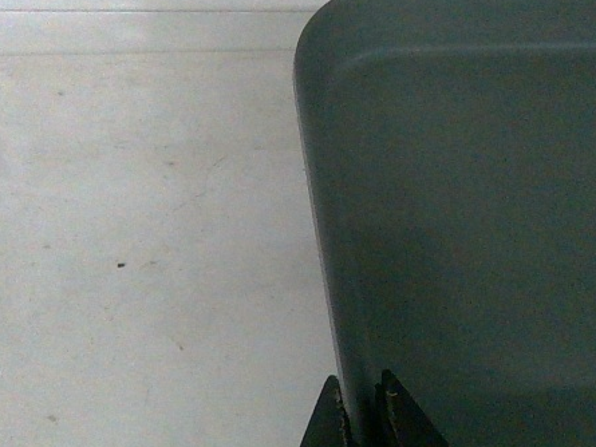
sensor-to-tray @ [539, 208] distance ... 128 millimetres
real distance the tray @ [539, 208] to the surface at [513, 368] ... 43 millimetres
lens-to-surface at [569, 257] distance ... 119 millimetres
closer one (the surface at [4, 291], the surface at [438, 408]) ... The surface at [438, 408]
